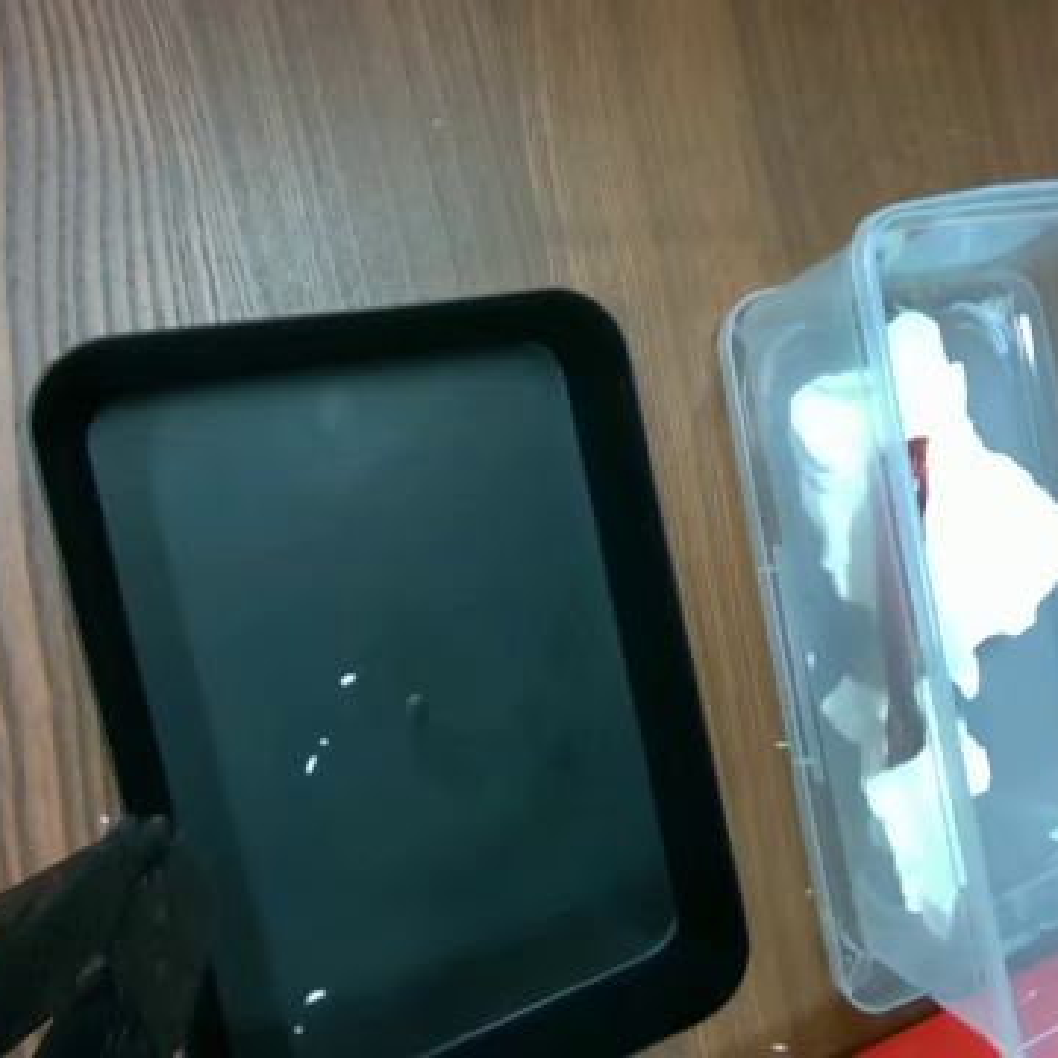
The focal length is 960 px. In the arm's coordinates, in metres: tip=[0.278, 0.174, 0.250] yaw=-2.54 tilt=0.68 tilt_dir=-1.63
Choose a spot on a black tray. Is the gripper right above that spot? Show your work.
Black tray: at (348, 486)
Where the gripper would land: (323, 672)
Error right in the picture ≈ 0.006 m
Error up in the picture ≈ 0.066 m
Picture right, in the arm's axes = (cos(yaw), sin(yaw)) = (cos(-2.54), sin(-2.54)) = (-0.824, -0.566)
Picture up, in the arm's axes = (-sin(yaw), cos(yaw)) = (0.566, -0.824)
Move = error right × picture right + error up × picture up = 0.006 × (-0.824, -0.566) + 0.066 × (0.566, -0.824) = (0.032, -0.058) m
Goal = tip + move = (0.278, 0.174) + (0.032, -0.058) = (0.310, 0.116) m
Distance to move = √(0.032² + (-0.058)²) = 0.066 m
Lined up (within 0.02 m)? 0.066 ≥ 0.02, so no
